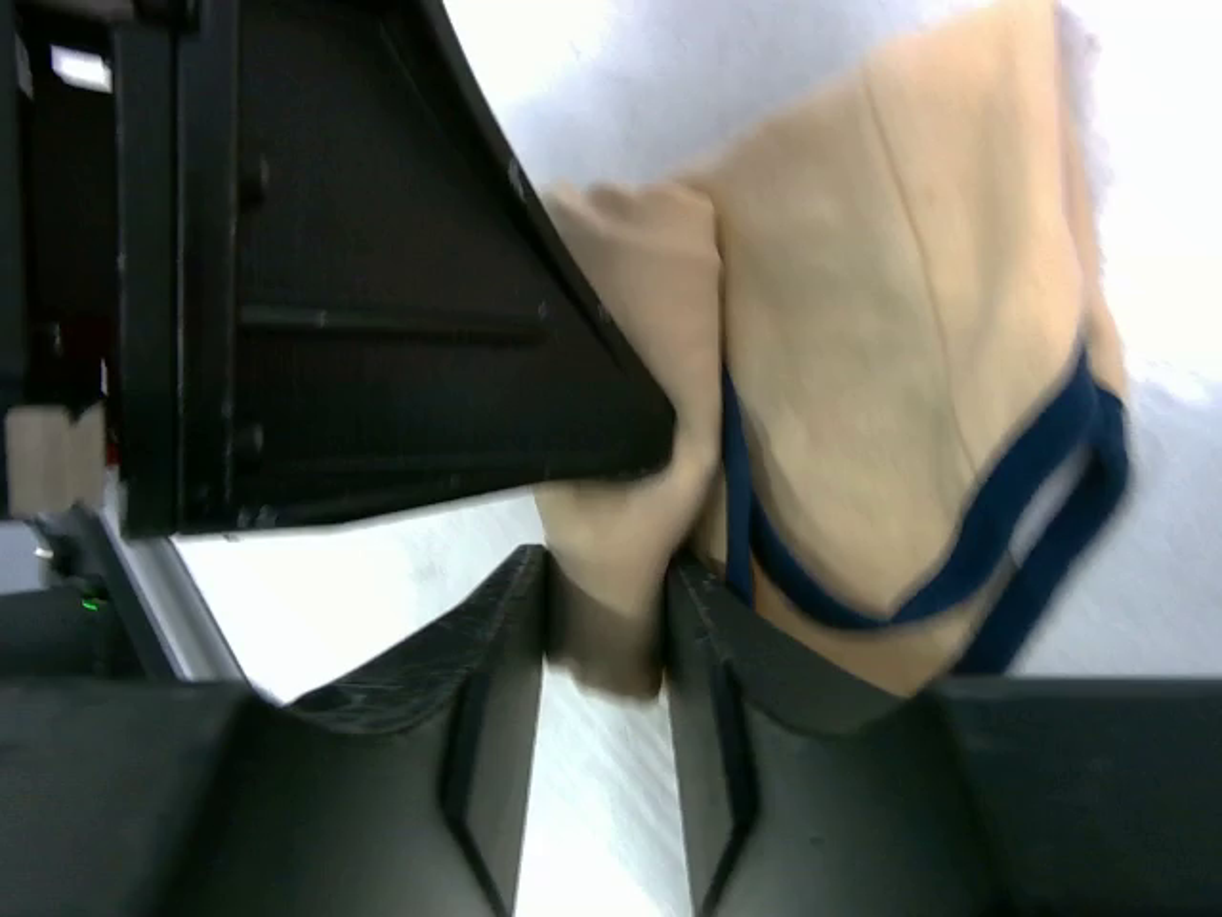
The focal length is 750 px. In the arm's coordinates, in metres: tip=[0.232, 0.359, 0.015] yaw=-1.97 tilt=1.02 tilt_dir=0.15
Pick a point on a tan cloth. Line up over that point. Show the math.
Tan cloth: pixel (884, 258)
Spot straight below the gripper: (633, 542)
Offset right in the picture ≈ 0.054 m
Offset up in the picture ≈ 0.051 m
Picture right, in the arm's axes = (cos(yaw), sin(yaw)) = (cos(-1.97), sin(-1.97)) = (-0.389, -0.921)
Picture up, in the arm's axes = (-sin(yaw), cos(yaw)) = (0.921, -0.389)
Move = offset right · picture right + offset up · picture up = 0.054 · (-0.389, -0.921) + 0.051 · (0.921, -0.389) = (0.026, -0.070) m
Target = tip + move = (0.232, 0.359) + (0.026, -0.070) = (0.258, 0.289) m
Length of the move = √(0.026² + (-0.070)²) = 0.075 m
Lined up already (within 0.02 m)? 0.075 ≥ 0.02, so no
